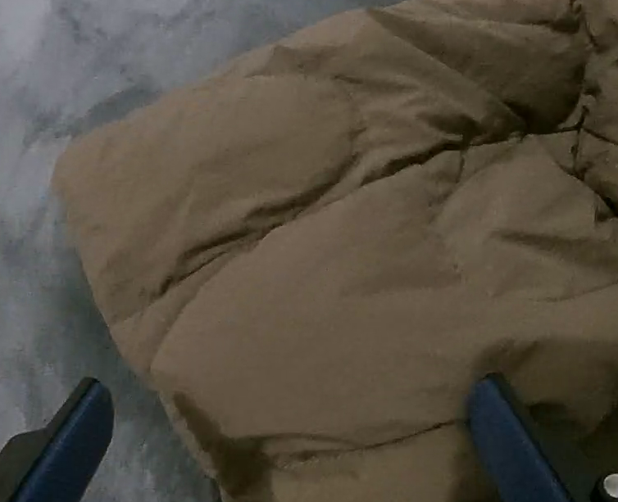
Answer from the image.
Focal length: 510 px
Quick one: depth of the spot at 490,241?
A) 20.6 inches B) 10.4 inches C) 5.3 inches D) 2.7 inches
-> C
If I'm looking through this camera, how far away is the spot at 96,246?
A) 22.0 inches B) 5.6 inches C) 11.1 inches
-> B
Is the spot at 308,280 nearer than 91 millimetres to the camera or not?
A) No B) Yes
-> A
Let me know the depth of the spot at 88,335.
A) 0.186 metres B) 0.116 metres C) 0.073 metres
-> A
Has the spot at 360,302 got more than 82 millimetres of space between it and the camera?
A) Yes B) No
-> A
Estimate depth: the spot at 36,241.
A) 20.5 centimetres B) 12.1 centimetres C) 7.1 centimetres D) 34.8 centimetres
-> A
